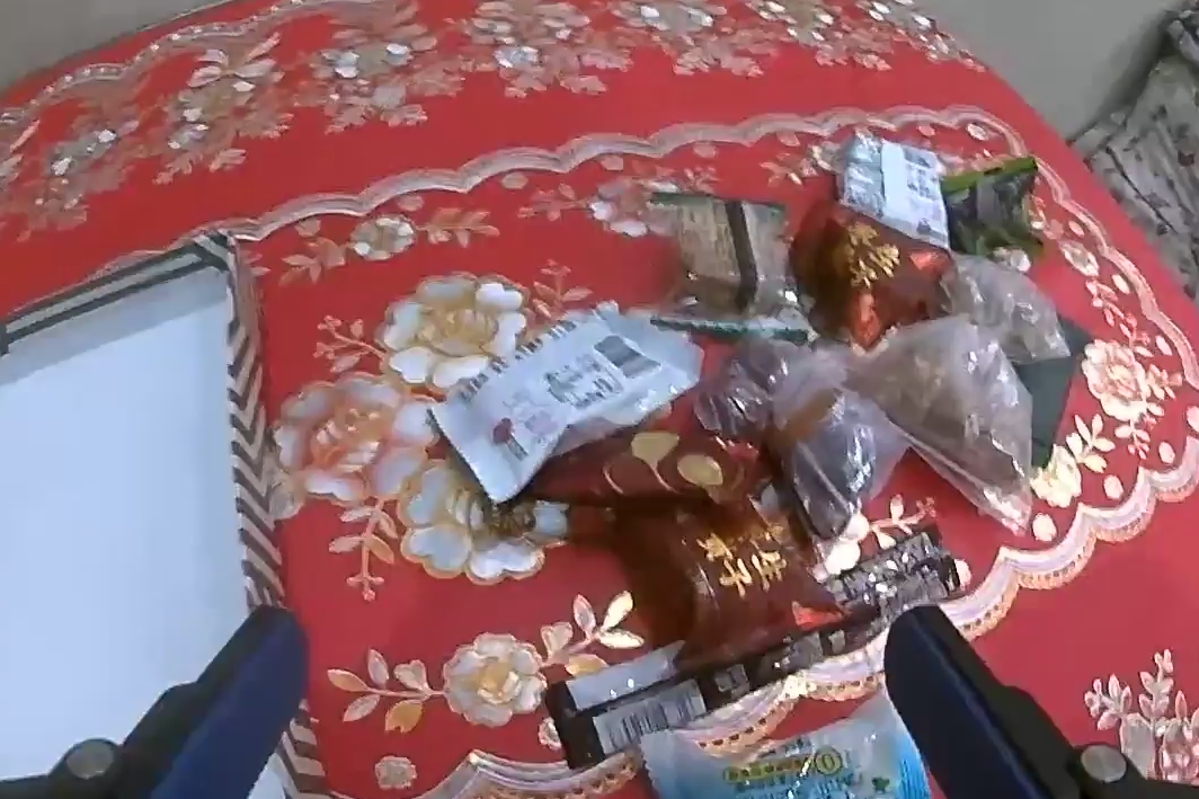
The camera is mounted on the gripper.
Guess how far the light blue packet seen at [852, 771] is from the lens. (in meters) Leave out the unit.
Answer:
0.166
What does the white packet seen at [595, 374] measure lengthwise, in meters? Leave out the unit.
Answer:
0.082
